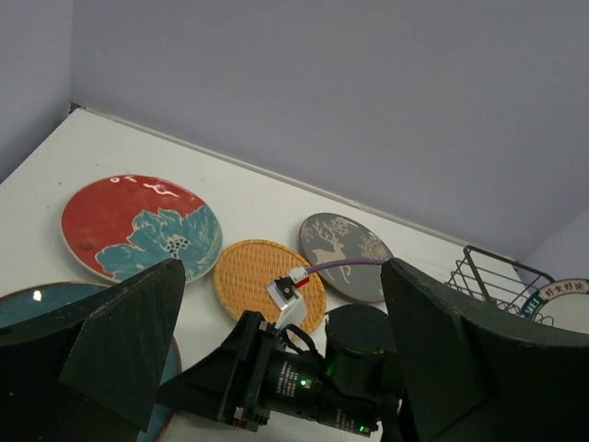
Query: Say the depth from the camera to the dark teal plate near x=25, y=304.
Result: The estimated depth of the dark teal plate near x=25, y=304 from the camera is 36 cm.
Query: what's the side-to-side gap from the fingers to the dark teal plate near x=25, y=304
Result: Centering the tool tip on the dark teal plate near x=25, y=304 calls for a sideways translation of 27 cm to the left.
